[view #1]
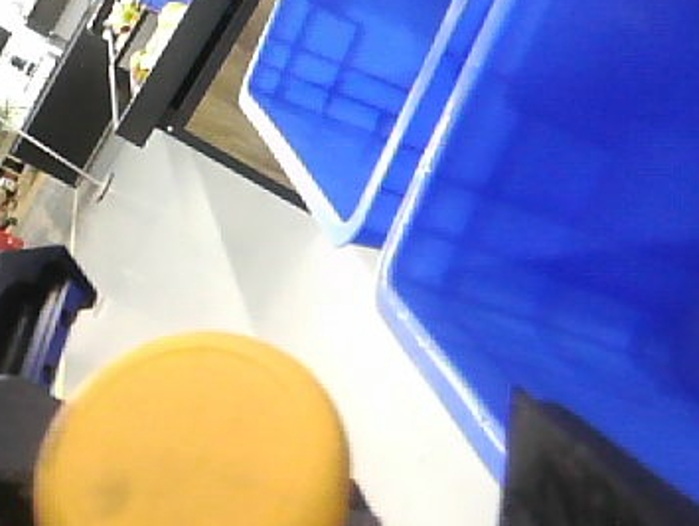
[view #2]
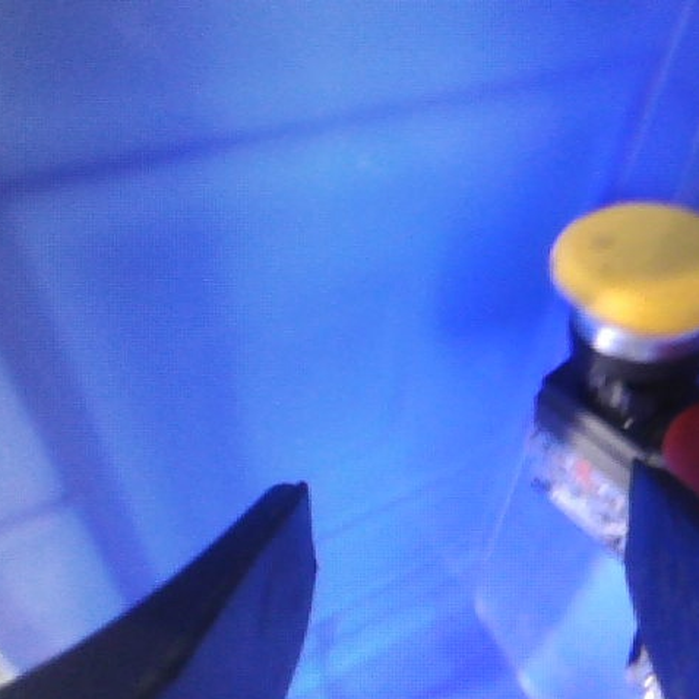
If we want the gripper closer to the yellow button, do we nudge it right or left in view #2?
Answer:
right
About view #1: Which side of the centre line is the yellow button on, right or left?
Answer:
left
